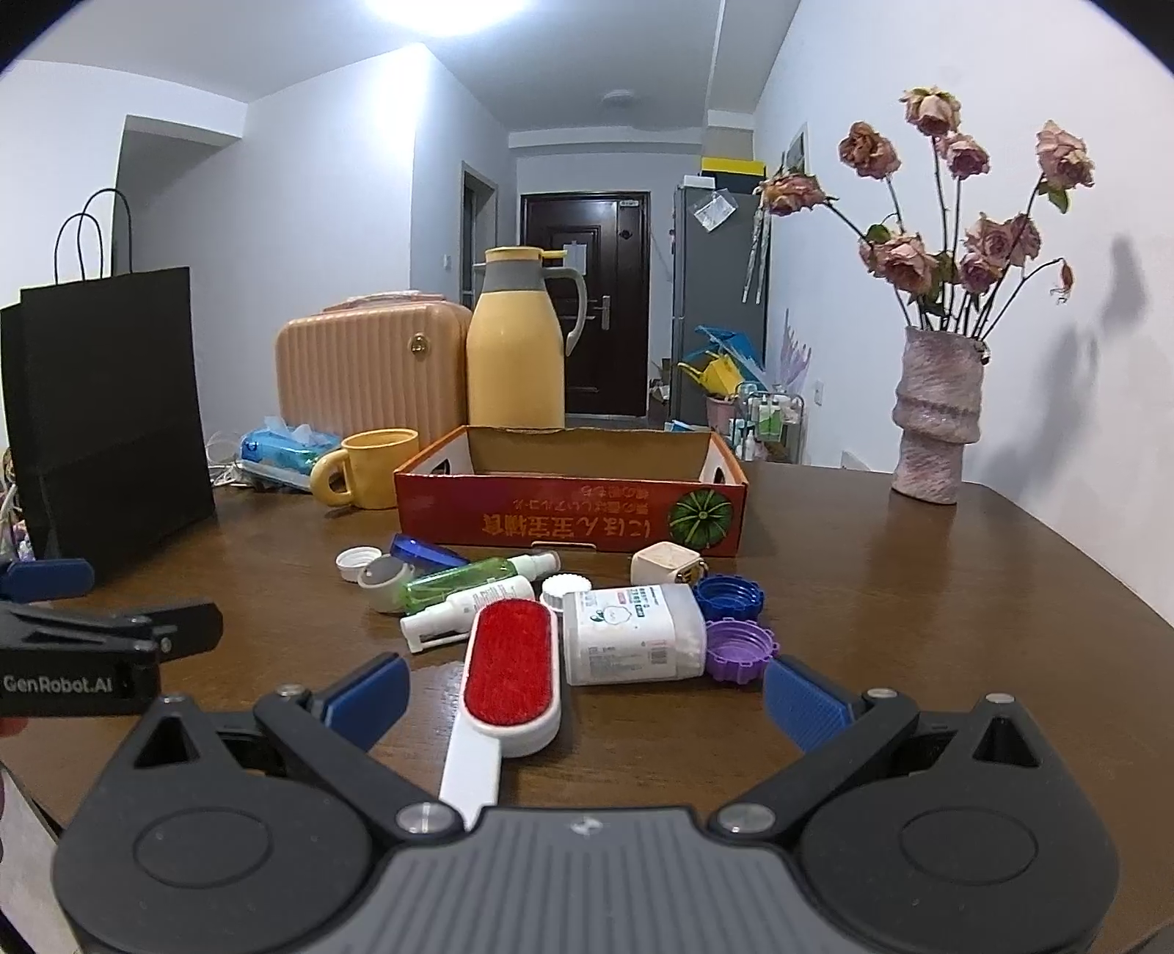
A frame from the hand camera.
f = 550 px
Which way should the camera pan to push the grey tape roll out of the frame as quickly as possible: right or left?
Right

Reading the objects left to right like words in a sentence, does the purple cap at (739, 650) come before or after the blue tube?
After

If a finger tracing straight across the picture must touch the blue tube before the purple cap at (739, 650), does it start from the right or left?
Left

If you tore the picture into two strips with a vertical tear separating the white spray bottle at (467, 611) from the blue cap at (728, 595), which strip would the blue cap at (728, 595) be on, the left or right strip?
Right

